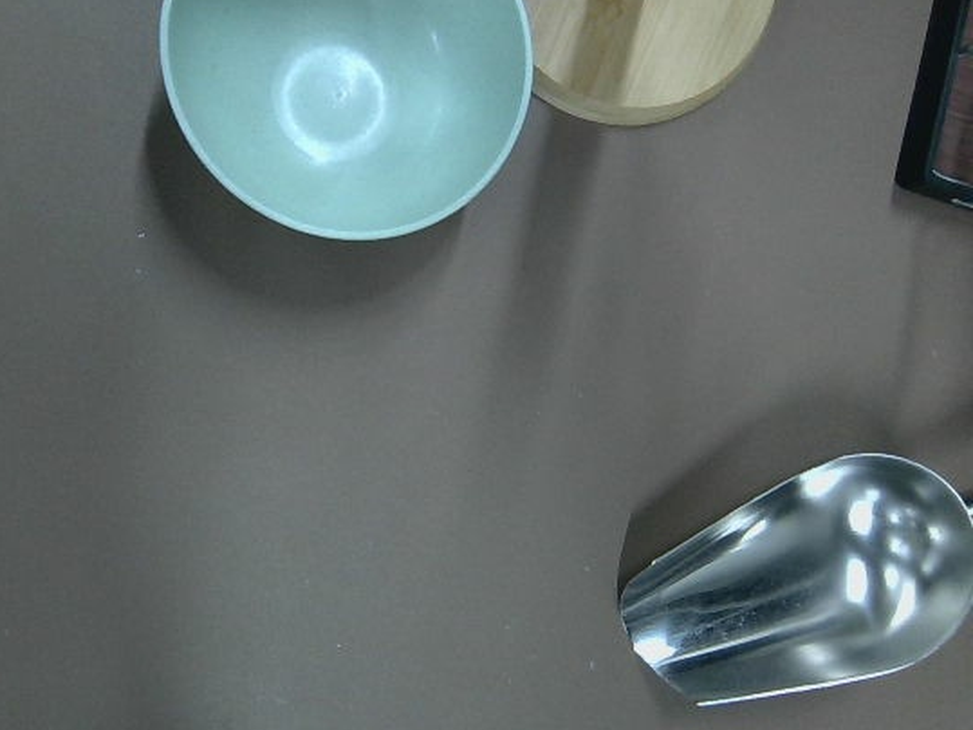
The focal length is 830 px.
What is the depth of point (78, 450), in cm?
33.6
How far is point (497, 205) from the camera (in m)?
0.368
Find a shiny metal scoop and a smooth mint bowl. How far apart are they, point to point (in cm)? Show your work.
Shiny metal scoop: at (802, 593), depth ≈ 37.5 cm
Smooth mint bowl: at (343, 69), depth ≈ 35.0 cm
Difference in the image plane ≈ 30.6 cm
Depth difference = 37.5 - 35.0 = 2.5 cm
Total distance = √(difference in the image plane² + depth difference²) = √(30.6² + 2.5²) = 30.7 cm
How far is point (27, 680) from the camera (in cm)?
33.2
